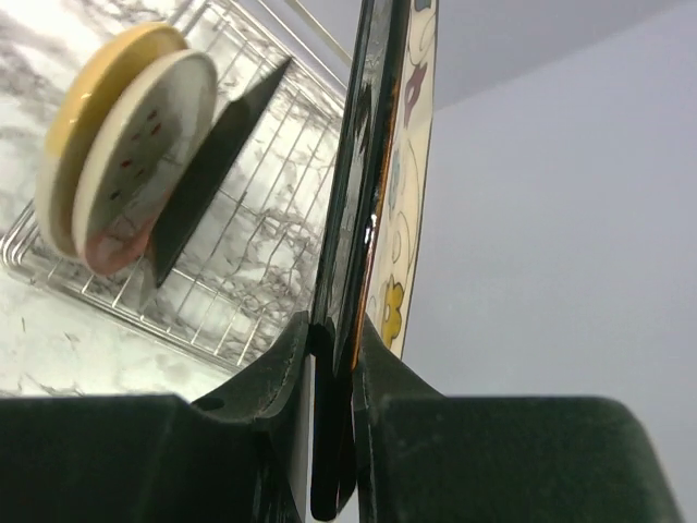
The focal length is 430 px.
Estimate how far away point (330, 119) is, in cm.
64.6
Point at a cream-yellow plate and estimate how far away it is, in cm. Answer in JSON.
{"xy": [114, 65], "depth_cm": 27.5}
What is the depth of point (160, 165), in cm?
40.5
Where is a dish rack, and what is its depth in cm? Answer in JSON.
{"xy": [243, 275], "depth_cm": 53.5}
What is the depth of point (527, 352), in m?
0.377
